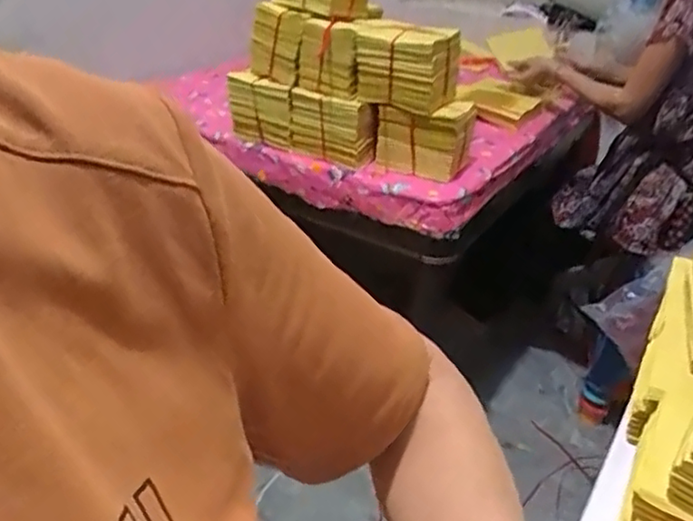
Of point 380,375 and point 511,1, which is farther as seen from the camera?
point 511,1

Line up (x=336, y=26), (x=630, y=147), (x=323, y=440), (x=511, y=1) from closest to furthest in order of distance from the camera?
(x=323, y=440), (x=336, y=26), (x=630, y=147), (x=511, y=1)

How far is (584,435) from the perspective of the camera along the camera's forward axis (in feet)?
6.395

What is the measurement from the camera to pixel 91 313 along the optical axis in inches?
7.14

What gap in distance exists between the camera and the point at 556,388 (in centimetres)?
207.7

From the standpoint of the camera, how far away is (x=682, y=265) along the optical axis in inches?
29.18

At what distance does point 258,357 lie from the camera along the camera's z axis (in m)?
0.244

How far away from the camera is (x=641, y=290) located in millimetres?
1546

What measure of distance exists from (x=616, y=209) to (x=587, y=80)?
12.81 inches

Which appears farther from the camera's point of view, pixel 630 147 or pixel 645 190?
pixel 630 147

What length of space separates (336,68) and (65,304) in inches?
47.00

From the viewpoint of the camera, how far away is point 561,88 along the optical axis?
1.871 meters

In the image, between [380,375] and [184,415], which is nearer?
[184,415]

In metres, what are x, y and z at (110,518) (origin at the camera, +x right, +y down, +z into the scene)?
(-0.061, 0.067, 0.167)

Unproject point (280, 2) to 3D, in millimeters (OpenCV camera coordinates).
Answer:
(-138, -543, 1353)

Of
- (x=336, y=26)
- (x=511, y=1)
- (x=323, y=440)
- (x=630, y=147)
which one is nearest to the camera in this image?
(x=323, y=440)

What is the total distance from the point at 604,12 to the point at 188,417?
2158 millimetres

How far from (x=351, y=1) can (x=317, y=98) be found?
0.203 m

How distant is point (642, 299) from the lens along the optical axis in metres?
1.539

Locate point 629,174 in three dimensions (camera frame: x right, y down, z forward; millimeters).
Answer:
(671, -203, 1525)

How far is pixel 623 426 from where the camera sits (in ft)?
2.058

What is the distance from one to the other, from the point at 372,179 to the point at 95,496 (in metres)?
1.200

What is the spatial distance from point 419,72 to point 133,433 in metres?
1.143
